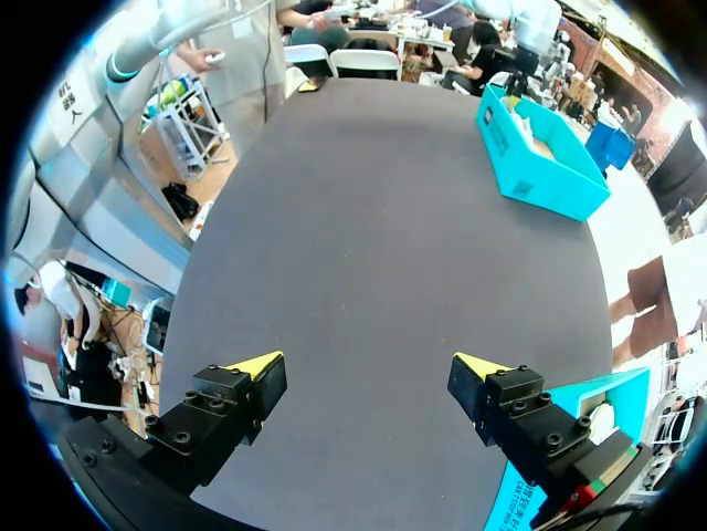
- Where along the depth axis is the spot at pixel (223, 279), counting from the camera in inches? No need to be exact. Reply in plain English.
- The spot at pixel (223, 279) is at a depth of 14 in.
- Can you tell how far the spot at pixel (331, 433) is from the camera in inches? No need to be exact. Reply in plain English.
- The spot at pixel (331, 433) sits 11 in from the camera.
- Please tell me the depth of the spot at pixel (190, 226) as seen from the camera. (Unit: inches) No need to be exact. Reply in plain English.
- Relative to the camera, the spot at pixel (190, 226) sits at a depth of 51 in.
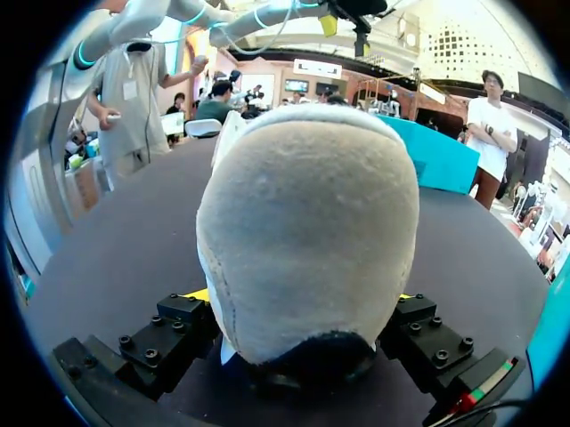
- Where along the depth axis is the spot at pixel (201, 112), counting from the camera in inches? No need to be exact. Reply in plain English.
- The spot at pixel (201, 112) is at a depth of 55 in.
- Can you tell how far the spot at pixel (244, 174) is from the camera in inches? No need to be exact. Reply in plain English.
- The spot at pixel (244, 174) sits 2 in from the camera.
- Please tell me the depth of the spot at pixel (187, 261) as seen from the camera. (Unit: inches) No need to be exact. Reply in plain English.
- Relative to the camera, the spot at pixel (187, 261) sits at a depth of 6 in.
